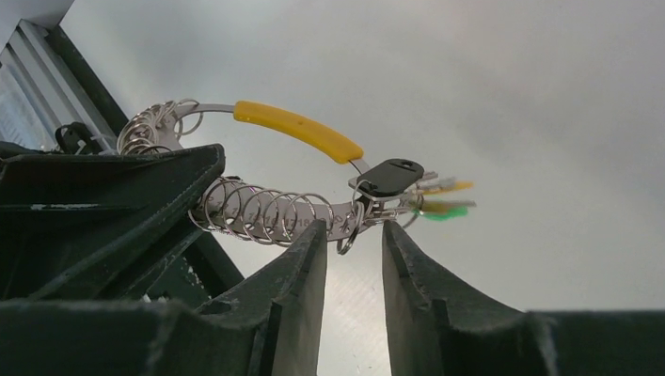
### Can you tell how far pixel (8, 61) is from the camera?
A: 0.386 metres
B: 0.582 metres
B

### does pixel (577, 73) sit further than 0.2 metres away from the lens
A: Yes
B: No
A

### Camera distance of pixel (153, 170)?
A: 0.113 metres
B: 0.168 metres
B

### depth from camera for pixel (510, 105)
A: 0.423 metres
B: 0.290 metres
C: 0.618 metres
B

### how far is it pixel (153, 170) to pixel (459, 135)
A: 0.046 metres
B: 0.101 metres
C: 0.221 metres
D: 0.021 metres
C

